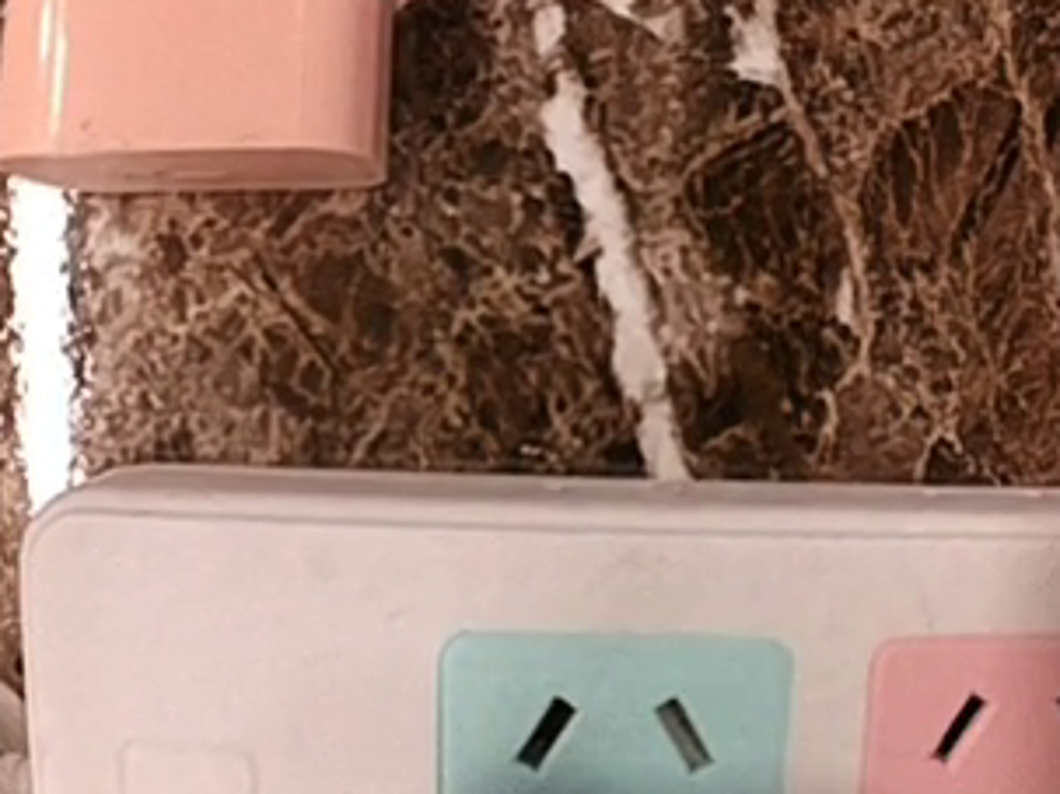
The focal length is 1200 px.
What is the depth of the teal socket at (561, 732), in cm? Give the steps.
Physical span ≈ 3.3 cm
Opposite edges: (439, 732), (788, 732)
Span in the image = 788 - 439 = 349 px
Distance from the camera = focal length × physical span / span in the image = 1200 × 3.3 / 349 = 11.3 cm
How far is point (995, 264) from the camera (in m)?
0.14
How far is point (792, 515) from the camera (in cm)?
11.3
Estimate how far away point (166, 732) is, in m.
0.11
